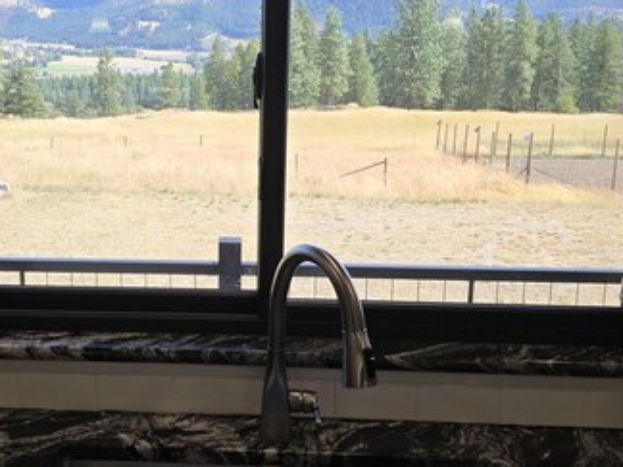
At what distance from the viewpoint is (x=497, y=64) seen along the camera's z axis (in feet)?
4.93

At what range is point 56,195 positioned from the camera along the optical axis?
154 cm

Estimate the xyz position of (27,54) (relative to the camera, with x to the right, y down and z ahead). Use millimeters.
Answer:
(-570, -360, 1456)

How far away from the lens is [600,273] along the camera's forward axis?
1636 millimetres

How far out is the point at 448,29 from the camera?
149 cm

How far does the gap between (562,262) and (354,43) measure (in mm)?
617

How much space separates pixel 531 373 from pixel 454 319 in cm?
17

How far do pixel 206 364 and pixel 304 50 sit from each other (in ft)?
2.12

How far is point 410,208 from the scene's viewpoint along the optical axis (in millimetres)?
1586

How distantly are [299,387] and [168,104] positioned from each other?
2.04 ft

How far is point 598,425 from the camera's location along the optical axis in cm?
159

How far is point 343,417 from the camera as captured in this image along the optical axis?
5.09ft

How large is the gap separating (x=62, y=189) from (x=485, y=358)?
914 mm

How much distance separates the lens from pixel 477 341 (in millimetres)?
1619

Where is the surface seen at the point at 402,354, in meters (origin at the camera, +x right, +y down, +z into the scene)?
(0.17, 0.24, 1.53)

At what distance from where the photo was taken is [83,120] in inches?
58.8

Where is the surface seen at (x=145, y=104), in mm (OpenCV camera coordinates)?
(-335, -260, 1494)

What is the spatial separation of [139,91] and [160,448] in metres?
0.70
